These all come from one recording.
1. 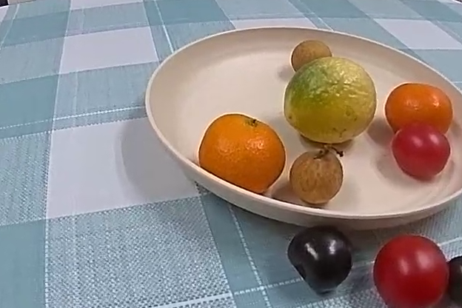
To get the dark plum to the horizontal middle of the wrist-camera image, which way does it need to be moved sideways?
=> left
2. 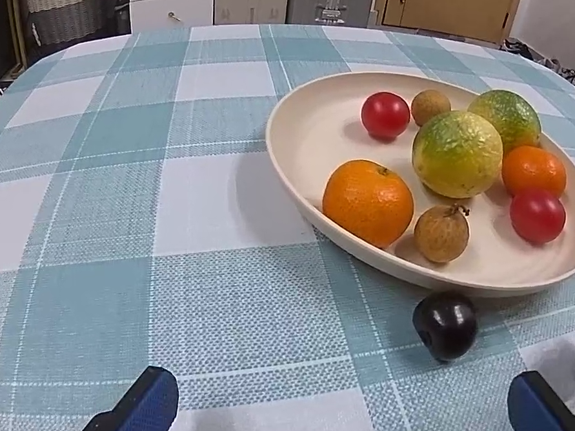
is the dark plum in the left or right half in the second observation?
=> right
